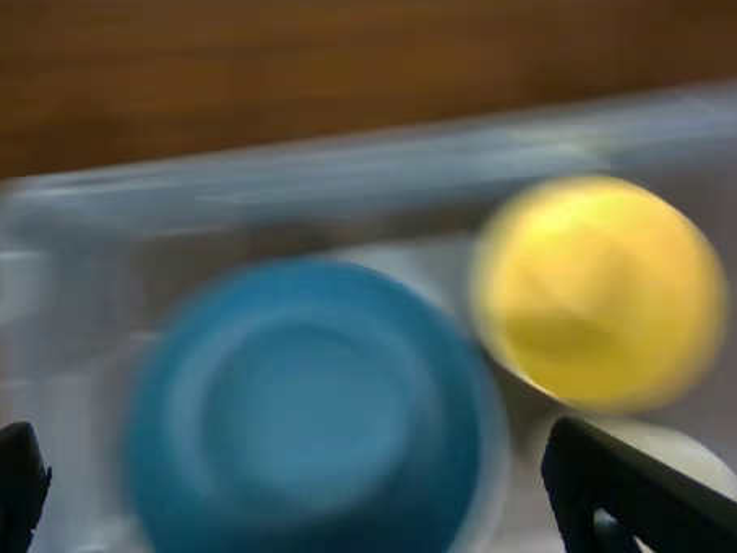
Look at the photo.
Please report the distance between the fingertips and the blue plate at pixel column 318, row 417.
[A] 24.4cm [B] 16.3cm [C] 10.9cm
[A] 24.4cm
Please report the distance between the fingertips and the yellow bowl at pixel column 596, row 284.
[A] 7.9cm [B] 55.3cm [C] 28.9cm [D] 15.1cm
[C] 28.9cm
